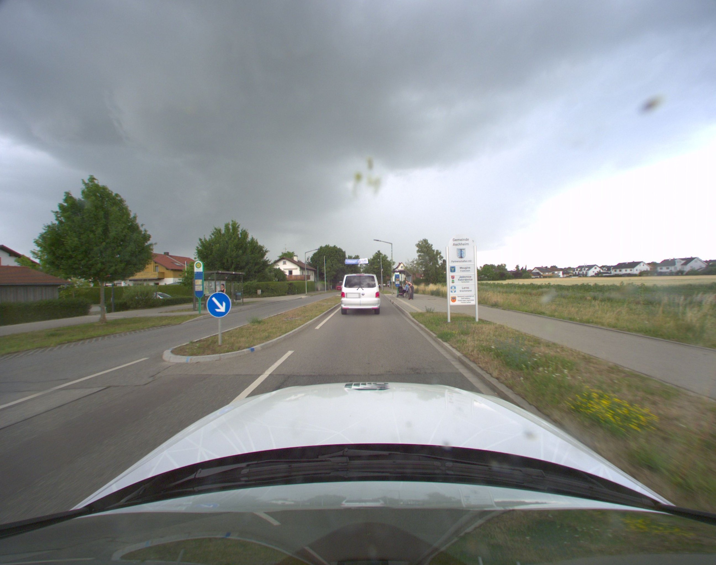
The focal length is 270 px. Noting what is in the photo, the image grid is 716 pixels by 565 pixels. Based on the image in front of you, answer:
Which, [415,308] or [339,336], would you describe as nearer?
[339,336]

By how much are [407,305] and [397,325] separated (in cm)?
698

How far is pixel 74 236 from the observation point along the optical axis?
11.4m

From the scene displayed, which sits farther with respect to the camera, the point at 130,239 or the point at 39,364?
the point at 130,239

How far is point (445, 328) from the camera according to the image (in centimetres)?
777

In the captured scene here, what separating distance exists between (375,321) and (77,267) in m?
13.0

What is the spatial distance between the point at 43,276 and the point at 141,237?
10169 mm

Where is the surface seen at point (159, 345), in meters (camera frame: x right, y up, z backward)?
(-5.41, -1.69, -7.12)

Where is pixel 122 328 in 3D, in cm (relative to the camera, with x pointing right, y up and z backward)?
(-1058, -209, -1177)

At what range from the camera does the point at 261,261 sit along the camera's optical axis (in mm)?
23490

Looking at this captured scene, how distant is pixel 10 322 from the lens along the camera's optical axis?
13.8 metres

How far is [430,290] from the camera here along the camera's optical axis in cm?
2957

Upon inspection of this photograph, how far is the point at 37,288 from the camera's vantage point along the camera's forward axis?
16.1 metres

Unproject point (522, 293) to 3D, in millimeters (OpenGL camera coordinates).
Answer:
(16766, -1293, -28129)

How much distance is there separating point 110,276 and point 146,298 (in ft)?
27.7

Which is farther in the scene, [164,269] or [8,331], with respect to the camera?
[164,269]

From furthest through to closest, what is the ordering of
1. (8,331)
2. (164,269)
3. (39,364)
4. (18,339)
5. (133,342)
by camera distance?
(164,269)
(8,331)
(18,339)
(133,342)
(39,364)

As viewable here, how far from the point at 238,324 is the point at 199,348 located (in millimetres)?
5286

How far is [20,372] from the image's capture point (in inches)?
202

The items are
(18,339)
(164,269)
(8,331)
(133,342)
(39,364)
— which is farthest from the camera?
(164,269)

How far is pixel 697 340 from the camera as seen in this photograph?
233 inches

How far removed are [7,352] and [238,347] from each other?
7.44 meters

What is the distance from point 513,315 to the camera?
36.3 ft
